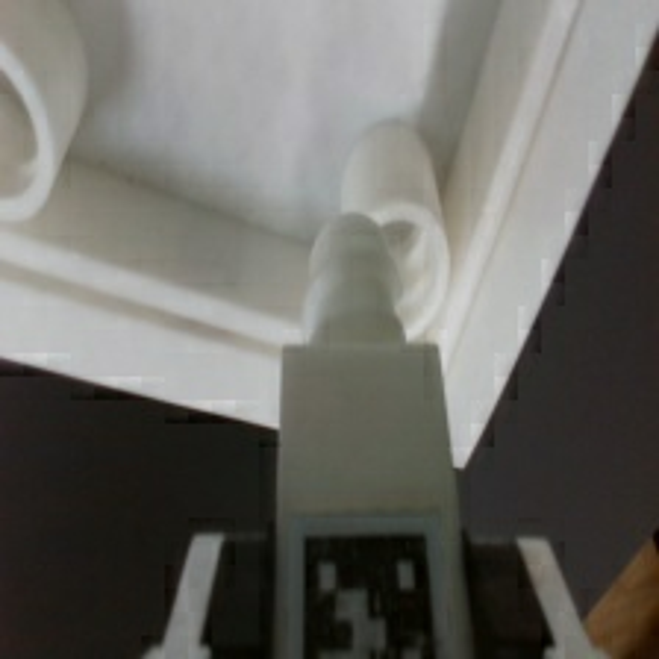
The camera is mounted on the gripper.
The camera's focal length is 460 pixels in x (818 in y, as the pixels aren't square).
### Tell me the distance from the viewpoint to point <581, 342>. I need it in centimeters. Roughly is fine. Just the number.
20

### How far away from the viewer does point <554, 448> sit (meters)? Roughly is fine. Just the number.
0.22

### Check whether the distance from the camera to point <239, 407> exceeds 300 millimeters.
no

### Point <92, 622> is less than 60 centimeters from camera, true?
yes

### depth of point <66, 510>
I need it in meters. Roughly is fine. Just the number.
0.23

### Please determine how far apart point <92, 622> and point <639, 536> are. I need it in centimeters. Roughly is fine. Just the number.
31

